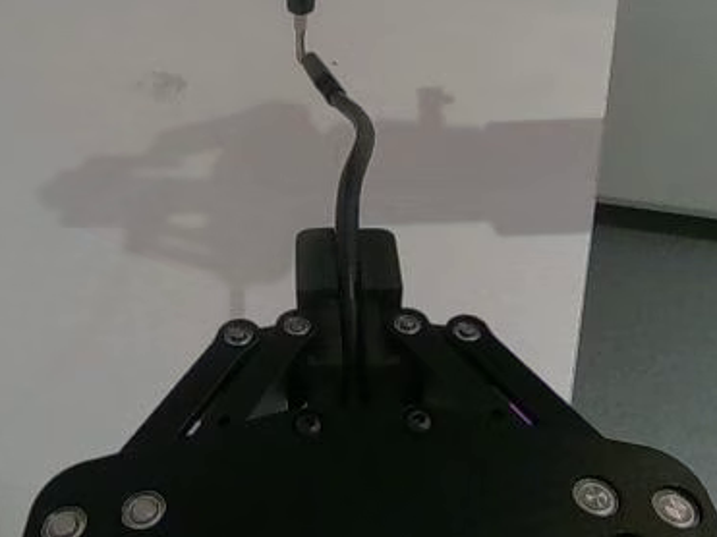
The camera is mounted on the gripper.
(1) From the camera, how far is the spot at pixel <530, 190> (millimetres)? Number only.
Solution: 349
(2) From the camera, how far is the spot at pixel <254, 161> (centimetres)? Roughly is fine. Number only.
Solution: 36
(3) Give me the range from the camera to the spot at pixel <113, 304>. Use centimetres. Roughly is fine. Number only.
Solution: 31
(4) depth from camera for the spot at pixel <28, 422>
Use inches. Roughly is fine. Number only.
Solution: 11
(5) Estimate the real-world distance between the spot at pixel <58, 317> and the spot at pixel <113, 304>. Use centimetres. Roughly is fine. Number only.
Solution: 2
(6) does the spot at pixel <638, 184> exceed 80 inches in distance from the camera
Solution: no
